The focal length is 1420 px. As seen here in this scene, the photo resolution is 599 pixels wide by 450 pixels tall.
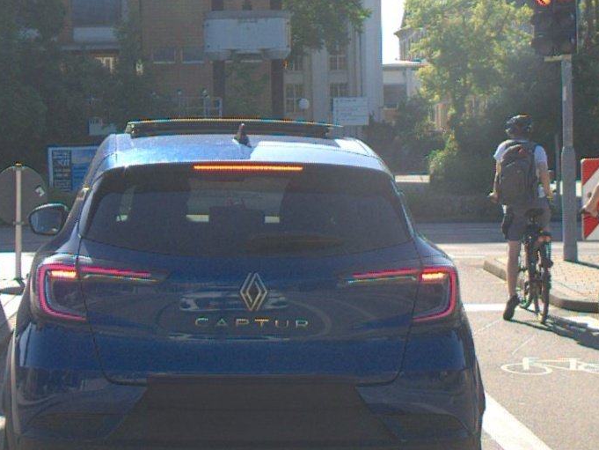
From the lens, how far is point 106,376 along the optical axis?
4844mm

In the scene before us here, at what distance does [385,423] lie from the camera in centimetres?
490

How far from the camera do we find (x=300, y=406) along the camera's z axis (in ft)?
16.2

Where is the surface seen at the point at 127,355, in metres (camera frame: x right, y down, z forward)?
(-0.59, 0.42, 4.85)

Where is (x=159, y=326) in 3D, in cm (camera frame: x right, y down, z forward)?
(-48, 33, 484)

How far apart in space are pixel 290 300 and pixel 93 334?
2.26 feet

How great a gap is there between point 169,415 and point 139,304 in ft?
1.22

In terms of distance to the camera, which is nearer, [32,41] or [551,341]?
[551,341]

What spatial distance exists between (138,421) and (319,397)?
0.63 metres

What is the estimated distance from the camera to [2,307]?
1229cm

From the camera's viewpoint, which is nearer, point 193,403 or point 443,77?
point 193,403

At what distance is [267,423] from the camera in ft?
16.6

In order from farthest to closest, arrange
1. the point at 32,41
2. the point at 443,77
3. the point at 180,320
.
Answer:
the point at 443,77, the point at 32,41, the point at 180,320

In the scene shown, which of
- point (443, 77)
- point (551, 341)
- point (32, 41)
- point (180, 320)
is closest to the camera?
point (180, 320)

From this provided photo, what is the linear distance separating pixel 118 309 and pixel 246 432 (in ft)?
1.94

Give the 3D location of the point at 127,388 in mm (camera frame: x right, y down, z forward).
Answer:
(-587, 528, 4833)

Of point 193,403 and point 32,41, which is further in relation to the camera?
point 32,41

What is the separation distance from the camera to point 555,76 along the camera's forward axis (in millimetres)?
38886

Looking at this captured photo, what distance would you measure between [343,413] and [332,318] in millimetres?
307

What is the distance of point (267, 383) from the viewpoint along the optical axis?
15.9 ft

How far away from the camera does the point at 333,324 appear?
4937 mm

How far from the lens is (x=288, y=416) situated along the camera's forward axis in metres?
5.04

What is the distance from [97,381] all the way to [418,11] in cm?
7462
